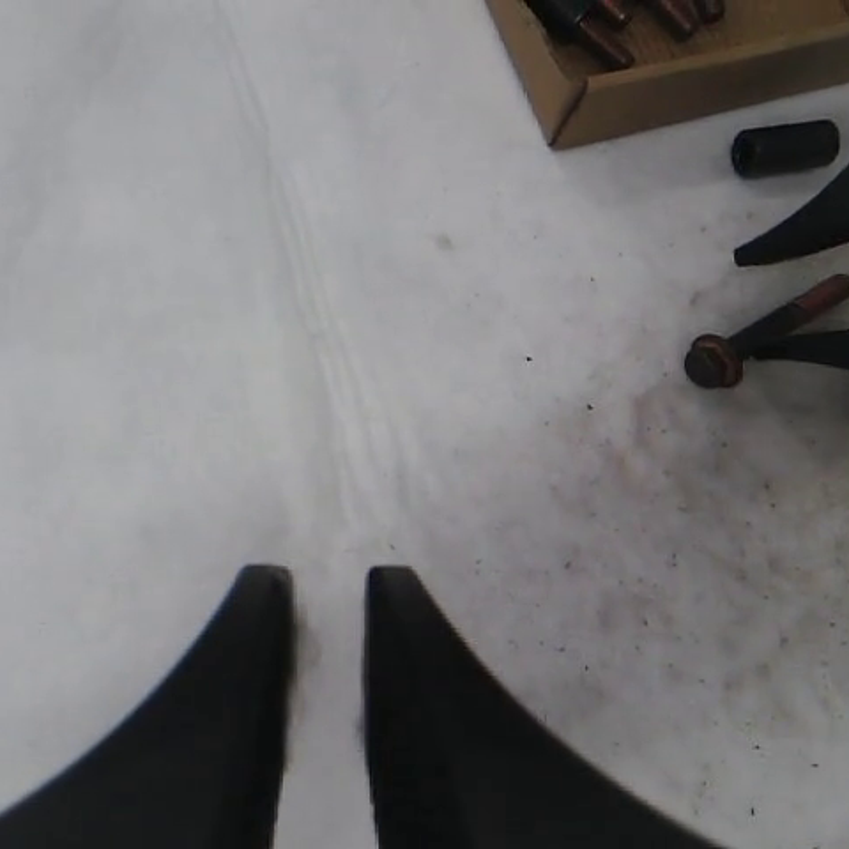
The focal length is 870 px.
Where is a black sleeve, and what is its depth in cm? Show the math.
Pixel: (784, 145)
Edge pixels: (782, 124), (788, 173)
Span in the image = sqrt((788 - 782)^2 + (173 - 124)^2) = 49 px
Real span: about 1.9 cm
Depth = focal length * real span / span in the image = 870 * 1.9 / 49 = 33.7 cm
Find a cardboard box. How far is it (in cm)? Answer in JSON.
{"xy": [697, 98], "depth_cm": 33.7}
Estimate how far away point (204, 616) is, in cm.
28.0
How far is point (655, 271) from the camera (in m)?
0.33
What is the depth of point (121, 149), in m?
0.34
